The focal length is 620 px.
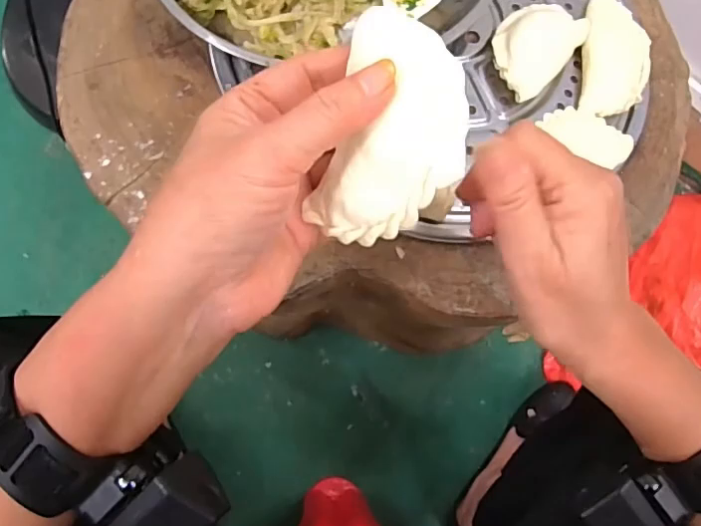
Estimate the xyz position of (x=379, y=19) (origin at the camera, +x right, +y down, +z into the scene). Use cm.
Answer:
(1.1, -9.0, 21.4)

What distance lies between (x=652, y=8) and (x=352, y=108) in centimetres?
34.4

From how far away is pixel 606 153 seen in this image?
1.170 ft

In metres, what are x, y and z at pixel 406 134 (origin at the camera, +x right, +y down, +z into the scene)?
(0.019, -0.044, 0.208)

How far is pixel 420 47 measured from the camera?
0.693 feet

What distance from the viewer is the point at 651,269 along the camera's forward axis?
69.0 centimetres

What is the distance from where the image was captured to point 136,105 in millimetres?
350

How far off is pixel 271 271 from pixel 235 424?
1.644ft

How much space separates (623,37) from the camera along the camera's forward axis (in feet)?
1.228

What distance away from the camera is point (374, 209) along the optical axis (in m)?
0.221

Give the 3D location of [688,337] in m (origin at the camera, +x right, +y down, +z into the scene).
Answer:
(0.390, 0.087, 0.627)

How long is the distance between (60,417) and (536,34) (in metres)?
0.340

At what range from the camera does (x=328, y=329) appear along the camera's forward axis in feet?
2.345

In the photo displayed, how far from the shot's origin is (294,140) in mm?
191

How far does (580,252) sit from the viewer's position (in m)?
0.216
